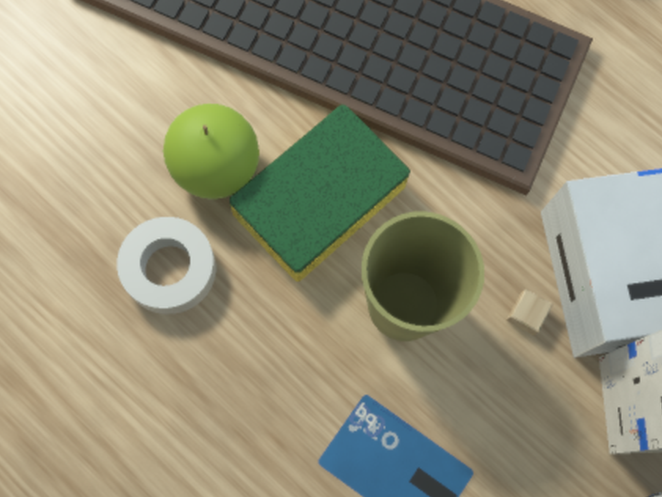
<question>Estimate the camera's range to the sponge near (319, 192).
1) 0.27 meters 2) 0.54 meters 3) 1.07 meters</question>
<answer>2) 0.54 meters</answer>
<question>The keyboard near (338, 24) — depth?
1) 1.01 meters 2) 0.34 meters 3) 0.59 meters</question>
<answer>3) 0.59 meters</answer>
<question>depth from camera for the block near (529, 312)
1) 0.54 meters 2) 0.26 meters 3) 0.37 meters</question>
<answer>1) 0.54 meters</answer>
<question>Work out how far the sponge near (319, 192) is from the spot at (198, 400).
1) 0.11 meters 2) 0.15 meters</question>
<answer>2) 0.15 meters</answer>
